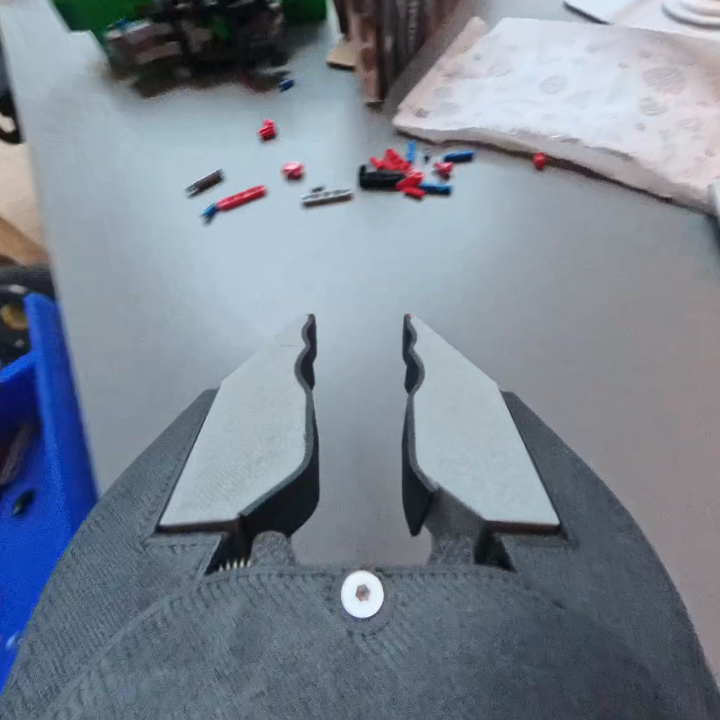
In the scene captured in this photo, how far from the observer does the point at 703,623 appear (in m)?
0.139

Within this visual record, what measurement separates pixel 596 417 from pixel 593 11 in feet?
1.375

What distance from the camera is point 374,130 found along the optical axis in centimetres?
29.7

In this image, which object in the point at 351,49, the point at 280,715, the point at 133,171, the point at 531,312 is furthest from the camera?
the point at 351,49

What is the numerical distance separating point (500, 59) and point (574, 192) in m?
0.146

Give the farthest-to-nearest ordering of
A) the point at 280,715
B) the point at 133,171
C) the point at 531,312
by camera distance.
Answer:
the point at 133,171 > the point at 531,312 > the point at 280,715

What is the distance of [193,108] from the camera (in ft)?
1.115

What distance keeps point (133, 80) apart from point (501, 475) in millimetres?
523

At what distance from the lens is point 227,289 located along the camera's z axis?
9.34 inches

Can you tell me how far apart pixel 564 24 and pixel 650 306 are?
0.261m

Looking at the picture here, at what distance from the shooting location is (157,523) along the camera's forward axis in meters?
0.063

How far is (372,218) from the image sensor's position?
0.252m

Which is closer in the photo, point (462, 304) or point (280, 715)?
point (280, 715)

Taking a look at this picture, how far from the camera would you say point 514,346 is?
19.7 centimetres

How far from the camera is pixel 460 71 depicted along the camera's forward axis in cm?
29.6

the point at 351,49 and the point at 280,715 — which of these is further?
the point at 351,49

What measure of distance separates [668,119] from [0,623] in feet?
2.005

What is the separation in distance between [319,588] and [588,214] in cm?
27.4

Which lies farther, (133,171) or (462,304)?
(133,171)

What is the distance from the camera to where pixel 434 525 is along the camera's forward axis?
0.238 ft

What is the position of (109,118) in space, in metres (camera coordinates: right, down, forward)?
(-0.249, -0.242, 0.348)

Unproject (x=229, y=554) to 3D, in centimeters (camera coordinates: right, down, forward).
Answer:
(-2.3, 3.4, 6.3)

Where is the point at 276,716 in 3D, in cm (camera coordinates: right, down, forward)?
(-0.9, 4.0, 4.1)
